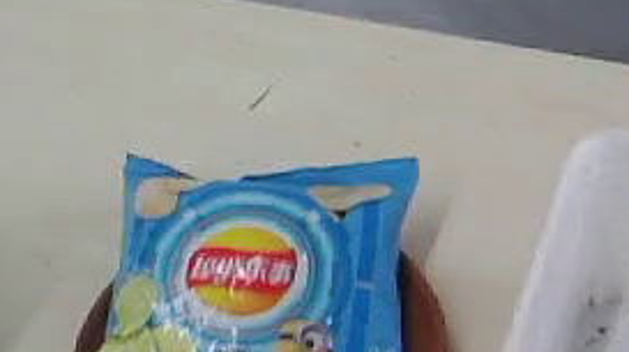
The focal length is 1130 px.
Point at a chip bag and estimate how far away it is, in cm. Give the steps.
Pixel: (259, 284)
Opposite edges: (115, 302), (400, 304)
Size in pixels = √((400 - 115)² + (304 - 302)²) = 285 px
Actual size ≈ 11.2 cm
Distance = focal length × actual size / size in pixels = 1130 × 11.2 / 285 = 44.4 cm
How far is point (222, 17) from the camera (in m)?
0.622
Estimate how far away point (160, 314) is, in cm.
43.3
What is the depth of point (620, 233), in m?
0.454
